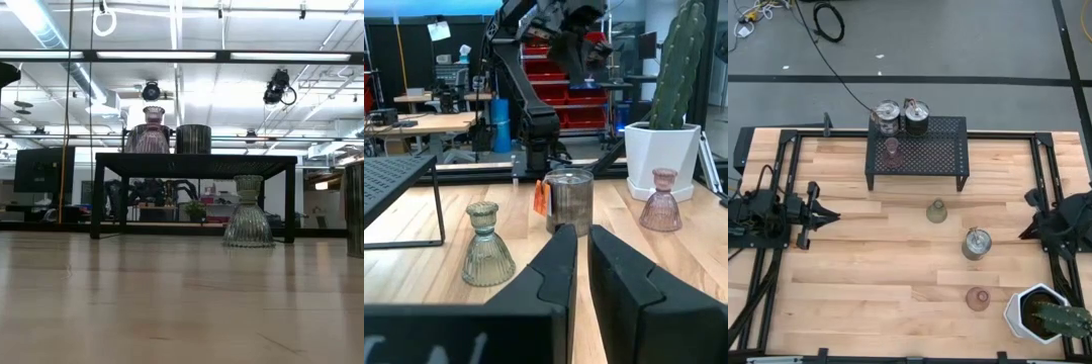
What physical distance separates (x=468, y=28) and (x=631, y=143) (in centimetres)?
425.6

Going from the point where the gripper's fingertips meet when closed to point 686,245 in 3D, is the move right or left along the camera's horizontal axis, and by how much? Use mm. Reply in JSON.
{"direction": "right", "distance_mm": 195}

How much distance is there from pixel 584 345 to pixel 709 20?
636 millimetres

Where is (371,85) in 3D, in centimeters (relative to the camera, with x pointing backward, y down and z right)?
(-422.3, -123.4, -222.9)

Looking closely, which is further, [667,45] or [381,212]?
[667,45]

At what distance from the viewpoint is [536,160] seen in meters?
0.755

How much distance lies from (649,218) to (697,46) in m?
0.315

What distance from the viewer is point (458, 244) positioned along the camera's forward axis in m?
0.504

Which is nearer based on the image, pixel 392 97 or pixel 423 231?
pixel 423 231

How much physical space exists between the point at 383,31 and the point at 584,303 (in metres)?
4.694

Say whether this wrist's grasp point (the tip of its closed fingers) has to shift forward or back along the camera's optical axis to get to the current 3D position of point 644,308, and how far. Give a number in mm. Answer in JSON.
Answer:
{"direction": "back", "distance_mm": 51}

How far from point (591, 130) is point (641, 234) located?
14.749ft

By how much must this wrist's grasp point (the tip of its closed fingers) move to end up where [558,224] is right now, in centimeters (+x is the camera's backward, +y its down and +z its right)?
(-39.7, 4.6, 0.7)

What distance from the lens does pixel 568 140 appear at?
4.884 meters

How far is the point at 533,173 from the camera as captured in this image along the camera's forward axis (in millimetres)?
766

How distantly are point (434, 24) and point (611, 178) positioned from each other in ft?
13.336

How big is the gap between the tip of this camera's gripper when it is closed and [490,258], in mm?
323

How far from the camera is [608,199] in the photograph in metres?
0.653

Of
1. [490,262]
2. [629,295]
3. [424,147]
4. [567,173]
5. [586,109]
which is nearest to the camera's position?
[629,295]

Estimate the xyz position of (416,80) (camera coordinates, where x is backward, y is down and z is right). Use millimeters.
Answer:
(-4345, -1337, -1695)

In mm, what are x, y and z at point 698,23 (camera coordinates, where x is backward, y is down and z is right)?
(-553, -271, 261)

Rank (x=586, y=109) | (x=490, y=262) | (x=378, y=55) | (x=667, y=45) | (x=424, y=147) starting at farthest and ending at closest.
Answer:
(x=586, y=109), (x=378, y=55), (x=424, y=147), (x=667, y=45), (x=490, y=262)

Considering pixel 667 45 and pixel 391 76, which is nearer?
pixel 667 45

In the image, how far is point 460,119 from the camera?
7.723ft

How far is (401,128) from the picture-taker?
2.073 meters

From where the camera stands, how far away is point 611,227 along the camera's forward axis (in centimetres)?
53.6

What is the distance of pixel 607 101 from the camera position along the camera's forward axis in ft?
15.440
